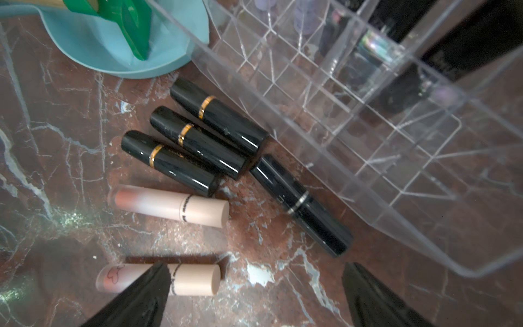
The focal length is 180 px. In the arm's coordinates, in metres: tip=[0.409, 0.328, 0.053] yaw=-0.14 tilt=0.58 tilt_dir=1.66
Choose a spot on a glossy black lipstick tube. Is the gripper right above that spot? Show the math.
Glossy black lipstick tube: at (325, 229)
Spot straight below the gripper: (264, 243)
Error right in the picture ≈ 0.039 m
Error up in the picture ≈ 0.015 m
Picture right, in the arm's axes = (cos(yaw), sin(yaw)) = (cos(-0.14), sin(-0.14)) = (0.990, -0.140)
Picture up, in the arm's axes = (-sin(yaw), cos(yaw)) = (0.140, 0.990)
Move = error right × picture right + error up × picture up = 0.039 × (0.990, -0.140) + 0.015 × (0.140, 0.990) = (0.041, 0.009) m
New position = tip + move = (0.409, 0.328) + (0.041, 0.009) = (0.450, 0.337) m
Length of the move = √(0.041² + 0.009²) = 0.042 m
Lined up (within 0.02 m)? 0.042 ≥ 0.02, so no
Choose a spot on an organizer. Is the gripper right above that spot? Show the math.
Organizer: at (423, 168)
Spot straight below the gripper: (264, 243)
Error right in the picture ≈ 0.108 m
Error up in the picture ≈ 0.052 m
Picture right, in the arm's axes = (cos(yaw), sin(yaw)) = (cos(-0.14), sin(-0.14)) = (0.990, -0.140)
Picture up, in the arm's axes = (-sin(yaw), cos(yaw)) = (0.140, 0.990)
Move = error right × picture right + error up × picture up = 0.108 × (0.990, -0.140) + 0.052 × (0.140, 0.990) = (0.114, 0.036) m
New position = tip + move = (0.409, 0.328) + (0.114, 0.036) = (0.523, 0.364) m
Length of the move = √(0.114² + 0.036²) = 0.120 m
Lined up (within 0.02 m)? 0.120 ≥ 0.02, so no
